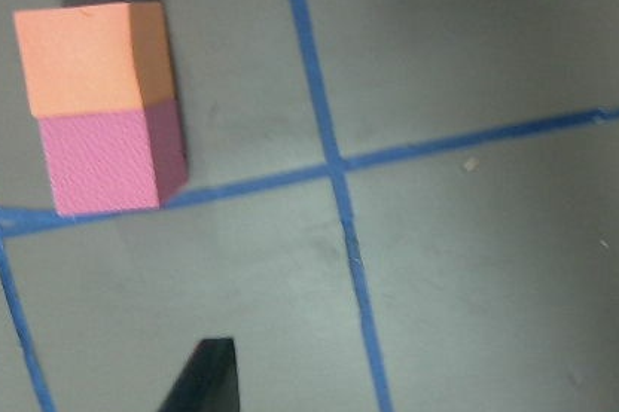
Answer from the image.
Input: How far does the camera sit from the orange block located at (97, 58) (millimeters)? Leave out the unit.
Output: 379
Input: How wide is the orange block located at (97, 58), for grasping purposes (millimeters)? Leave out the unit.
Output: 58
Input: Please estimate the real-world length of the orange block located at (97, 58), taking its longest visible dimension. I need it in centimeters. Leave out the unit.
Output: 8.3
